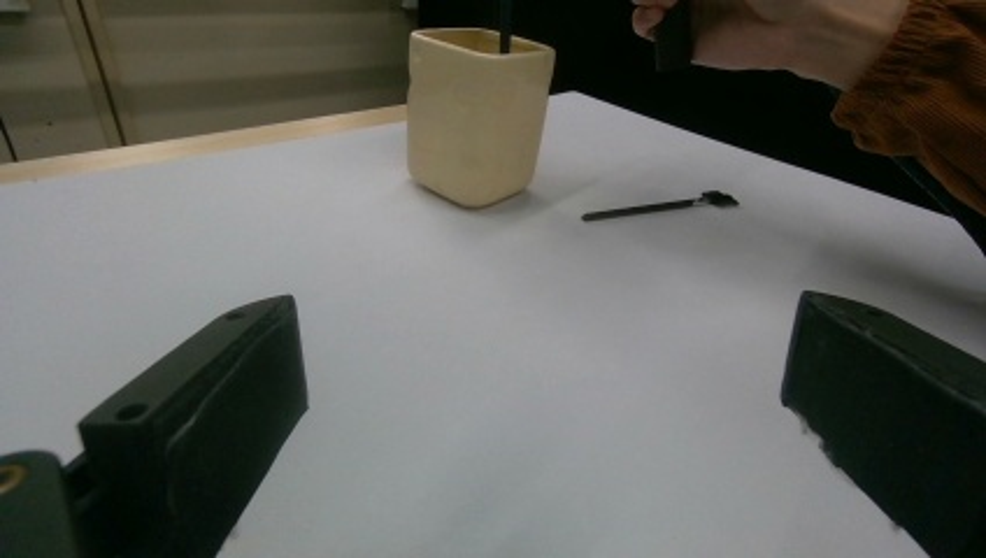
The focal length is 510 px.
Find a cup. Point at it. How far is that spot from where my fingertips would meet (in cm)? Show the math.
Where the fingertips would meet: at (539, 308), depth ≈ 11.2 cm
Cup: at (477, 94), depth ≈ 32.2 cm
Ahead = object depth - fingertip depth = 32.2 - 11.2 = 21.0 cm
Right of the fingertips ≈ -1.9 cm
Down from the fingertips ≈ -12.5 cm
Total distance = √(ahead² + right² + down²) = √(21.0² + (-1.9)² + (-12.5)²) = 24.5 cm
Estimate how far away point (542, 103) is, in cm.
36.4
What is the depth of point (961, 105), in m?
0.280
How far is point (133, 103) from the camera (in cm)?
125.8
